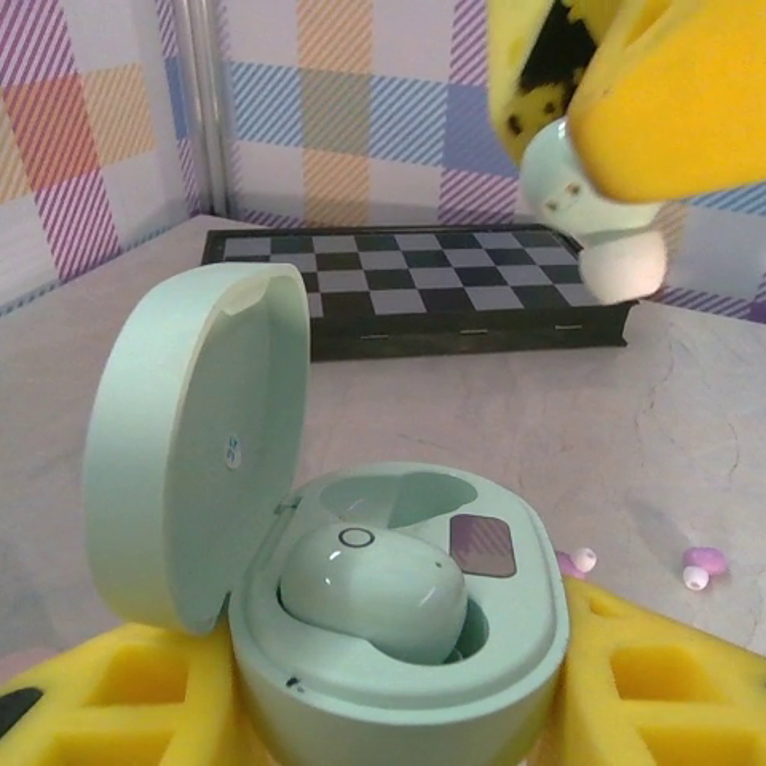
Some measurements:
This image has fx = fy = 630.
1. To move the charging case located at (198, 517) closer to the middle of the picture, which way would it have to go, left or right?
Right
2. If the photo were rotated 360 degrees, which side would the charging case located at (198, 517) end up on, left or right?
Left
